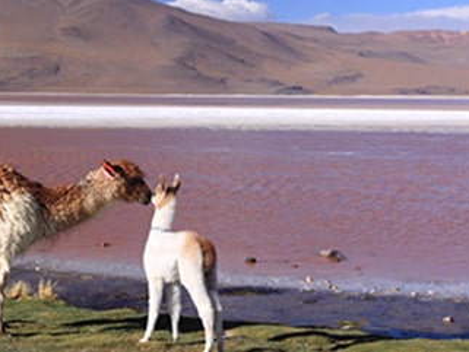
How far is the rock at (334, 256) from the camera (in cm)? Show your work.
Endpoints: (319, 250), (346, 259)
Physical size ≈ 35.5 cm
Size in the image = sqrt((346 - 319)^2 + (259 - 250)^2) = 28 px
Focal length ≈ 980 px
Depth = focal length * physical size / size in the image = 980 * 35.5 / 28 = 1242.5 cm
